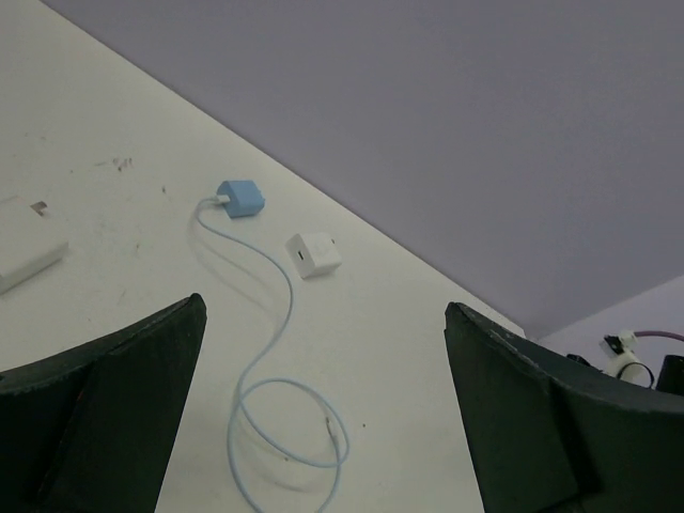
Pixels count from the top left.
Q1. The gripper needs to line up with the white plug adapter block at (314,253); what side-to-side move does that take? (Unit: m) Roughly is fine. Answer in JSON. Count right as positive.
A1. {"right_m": -0.03}

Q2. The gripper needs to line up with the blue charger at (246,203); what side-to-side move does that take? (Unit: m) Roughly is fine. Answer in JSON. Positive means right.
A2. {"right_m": -0.11}

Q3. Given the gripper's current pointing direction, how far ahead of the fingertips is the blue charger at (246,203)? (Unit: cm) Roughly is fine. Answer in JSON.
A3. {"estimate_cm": 29}

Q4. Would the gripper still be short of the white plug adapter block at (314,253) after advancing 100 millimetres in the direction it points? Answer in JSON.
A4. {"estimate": true}

